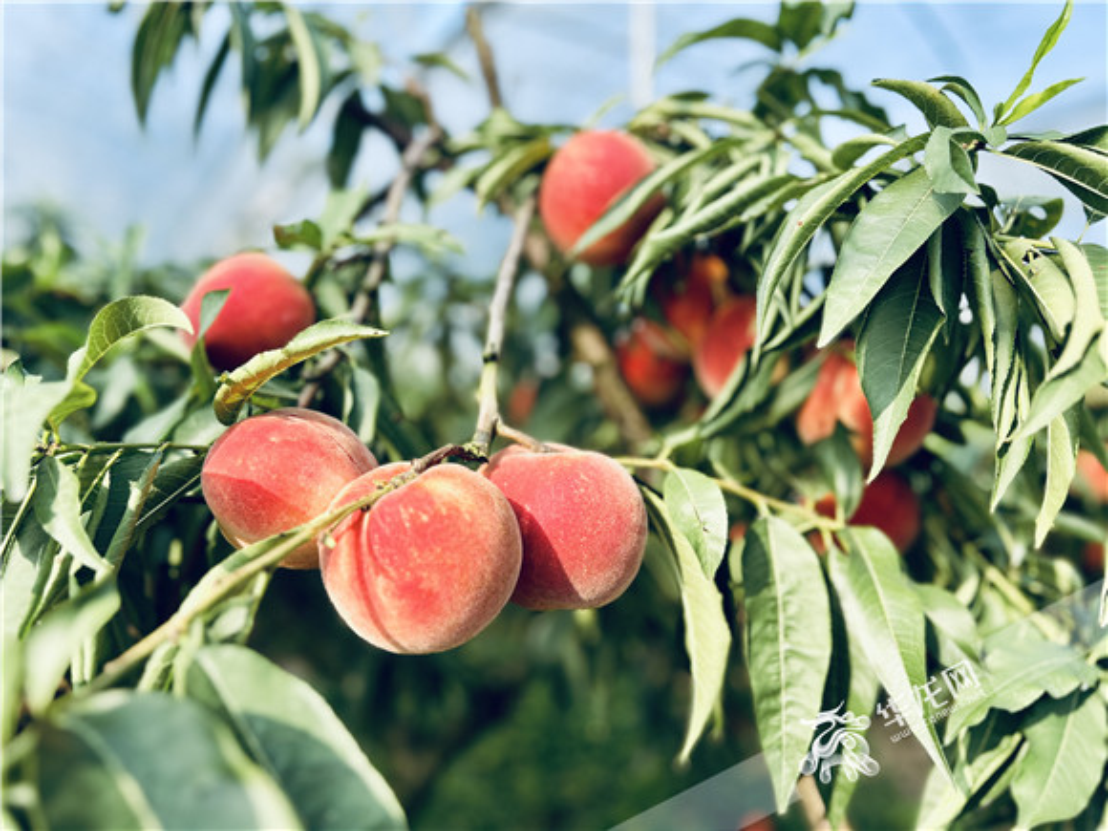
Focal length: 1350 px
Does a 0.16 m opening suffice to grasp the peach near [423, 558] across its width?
yes
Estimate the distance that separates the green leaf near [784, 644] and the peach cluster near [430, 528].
approximately 0.16 m
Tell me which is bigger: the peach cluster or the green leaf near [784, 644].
the peach cluster
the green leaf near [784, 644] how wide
approximately 0.03 m
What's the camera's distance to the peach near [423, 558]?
approximately 0.46 m
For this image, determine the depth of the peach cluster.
approximately 0.46 m
